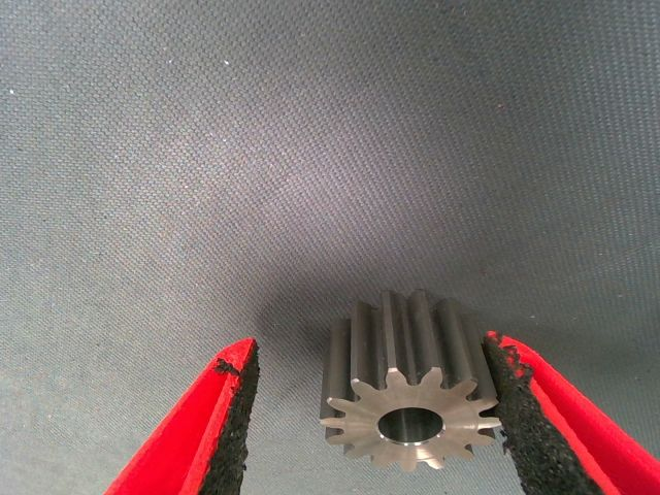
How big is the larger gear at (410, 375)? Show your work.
Actual size ≈ 4.2 cm
Edges: (410, 296), (410, 470)
Apparent size = 470 − 296 = 174 px
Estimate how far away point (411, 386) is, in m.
0.079
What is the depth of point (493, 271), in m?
0.097
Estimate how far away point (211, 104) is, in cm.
7.6
